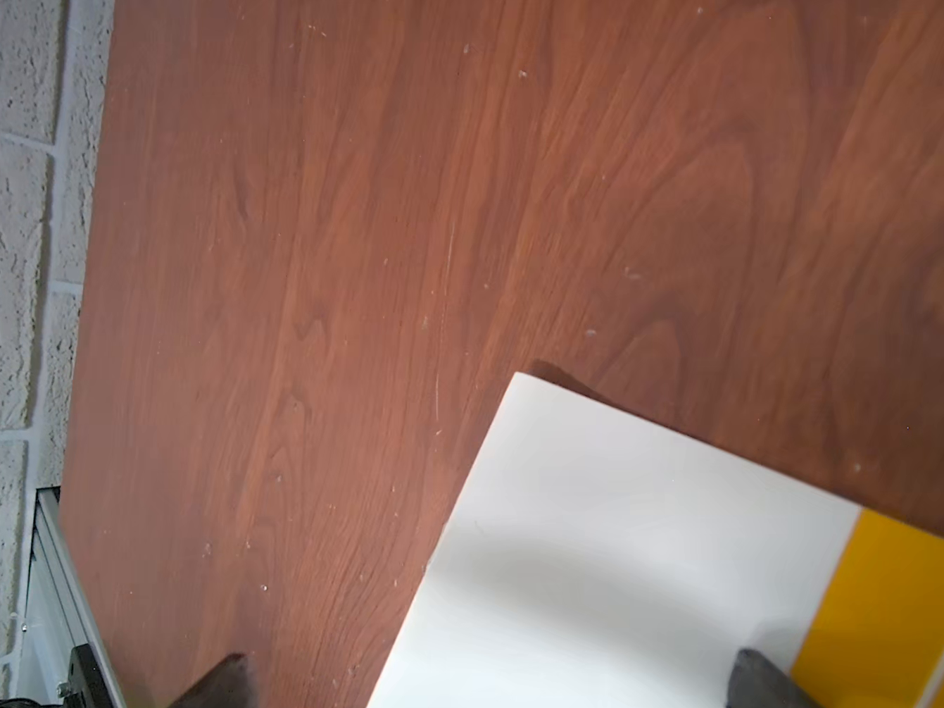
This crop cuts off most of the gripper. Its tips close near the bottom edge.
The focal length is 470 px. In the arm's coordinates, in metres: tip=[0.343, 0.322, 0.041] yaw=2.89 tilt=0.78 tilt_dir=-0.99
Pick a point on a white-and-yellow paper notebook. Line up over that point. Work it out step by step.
White-and-yellow paper notebook: at (609, 581)
Where the gripper would land: (567, 631)
Offset right in the picture ≈ 0.011 m
Offset up in the picture ≈ 0.014 m
Picture right, in the arm's axes = (cos(yaw), sin(yaw)) = (cos(2.89), sin(2.89)) = (-0.969, 0.249)
Picture up, in the arm's axes = (-sin(yaw), cos(yaw)) = (-0.249, -0.969)
Move = offset right × picture right + offset up × picture up = 0.011 × (-0.969, 0.249) + 0.014 × (-0.249, -0.969) = (-0.014, -0.011) m
Goal = tip + move = (0.343, 0.322) + (-0.014, -0.011) = (0.329, 0.311) m
Distance to move = √((-0.014)² + (-0.011)²) = 0.018 m
Lined up already (within 0.02 m)? 0.018 < 0.02, so yes
